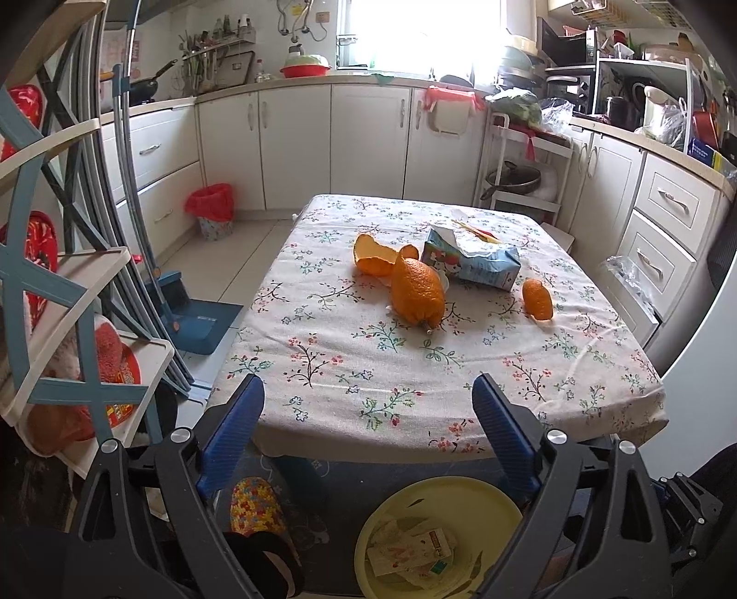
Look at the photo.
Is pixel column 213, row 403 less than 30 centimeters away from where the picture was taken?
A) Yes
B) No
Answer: A
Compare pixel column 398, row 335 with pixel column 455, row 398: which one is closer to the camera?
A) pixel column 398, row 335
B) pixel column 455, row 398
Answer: B
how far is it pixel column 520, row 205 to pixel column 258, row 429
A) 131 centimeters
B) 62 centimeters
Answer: A
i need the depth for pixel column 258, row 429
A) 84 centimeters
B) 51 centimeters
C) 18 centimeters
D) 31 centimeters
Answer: C
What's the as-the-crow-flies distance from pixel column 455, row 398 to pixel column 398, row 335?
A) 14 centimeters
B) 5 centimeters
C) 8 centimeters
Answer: C
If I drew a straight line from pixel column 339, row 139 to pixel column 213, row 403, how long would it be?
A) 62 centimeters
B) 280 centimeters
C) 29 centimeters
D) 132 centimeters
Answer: D
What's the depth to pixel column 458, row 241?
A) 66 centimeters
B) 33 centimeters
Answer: B
